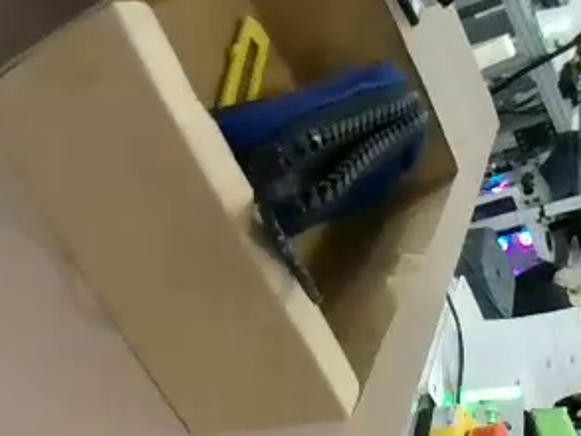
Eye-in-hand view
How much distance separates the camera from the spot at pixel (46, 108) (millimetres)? 251
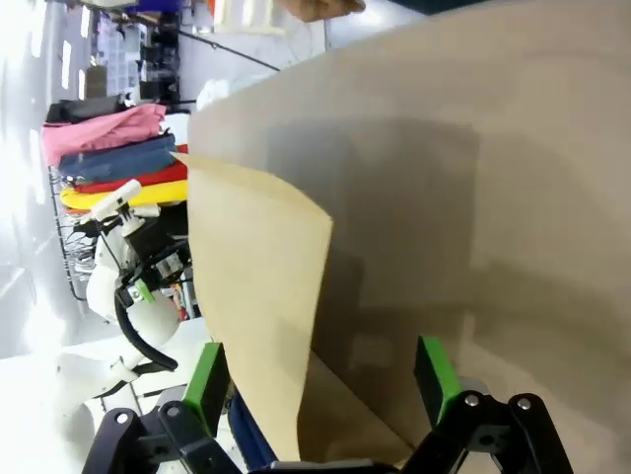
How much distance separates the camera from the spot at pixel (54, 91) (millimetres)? 4714
